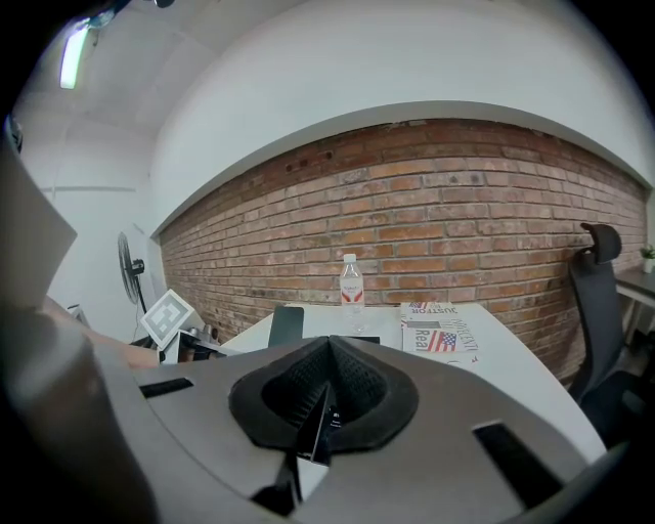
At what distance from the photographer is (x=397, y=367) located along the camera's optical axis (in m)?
0.06

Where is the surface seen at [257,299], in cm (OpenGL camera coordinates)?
(-40.0, -21.8, -81.0)

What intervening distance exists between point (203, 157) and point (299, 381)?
117.6cm

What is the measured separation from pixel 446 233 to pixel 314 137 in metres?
0.60

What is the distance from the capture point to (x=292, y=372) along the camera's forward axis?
0.222ft

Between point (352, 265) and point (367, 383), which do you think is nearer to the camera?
point (367, 383)

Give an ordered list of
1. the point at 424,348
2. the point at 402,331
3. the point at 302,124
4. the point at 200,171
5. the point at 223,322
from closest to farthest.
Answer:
1. the point at 424,348
2. the point at 402,331
3. the point at 302,124
4. the point at 200,171
5. the point at 223,322

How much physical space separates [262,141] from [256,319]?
2.991 ft

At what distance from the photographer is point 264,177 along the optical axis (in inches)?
27.25

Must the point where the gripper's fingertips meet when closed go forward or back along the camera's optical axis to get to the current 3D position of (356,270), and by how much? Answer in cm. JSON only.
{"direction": "forward", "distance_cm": 28.5}

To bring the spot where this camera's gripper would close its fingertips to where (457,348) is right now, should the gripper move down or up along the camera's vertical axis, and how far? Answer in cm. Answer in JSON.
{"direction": "down", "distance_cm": 12.5}

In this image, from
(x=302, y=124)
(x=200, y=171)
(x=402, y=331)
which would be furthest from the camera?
(x=200, y=171)

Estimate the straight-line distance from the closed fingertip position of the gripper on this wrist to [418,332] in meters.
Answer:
0.33

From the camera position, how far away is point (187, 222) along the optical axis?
1055 mm

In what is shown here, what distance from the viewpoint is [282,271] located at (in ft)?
2.35

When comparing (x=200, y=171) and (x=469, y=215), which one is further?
(x=200, y=171)

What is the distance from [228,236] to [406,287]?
976mm

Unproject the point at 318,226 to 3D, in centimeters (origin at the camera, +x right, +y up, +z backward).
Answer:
(-4.1, 13.8, -62.2)

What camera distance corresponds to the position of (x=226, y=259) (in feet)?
2.87

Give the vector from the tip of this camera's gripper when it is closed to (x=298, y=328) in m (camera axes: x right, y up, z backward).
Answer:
(-0.036, -0.042, -0.098)

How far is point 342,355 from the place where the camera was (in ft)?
0.29

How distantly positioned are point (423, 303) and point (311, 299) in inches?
17.67

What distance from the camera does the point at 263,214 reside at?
71.9 cm

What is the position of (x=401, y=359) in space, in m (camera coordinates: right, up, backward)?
(0.040, -0.054, -0.072)

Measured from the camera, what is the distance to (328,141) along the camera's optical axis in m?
0.56

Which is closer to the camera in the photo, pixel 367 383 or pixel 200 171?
pixel 367 383

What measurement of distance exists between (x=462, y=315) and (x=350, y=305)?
375 mm
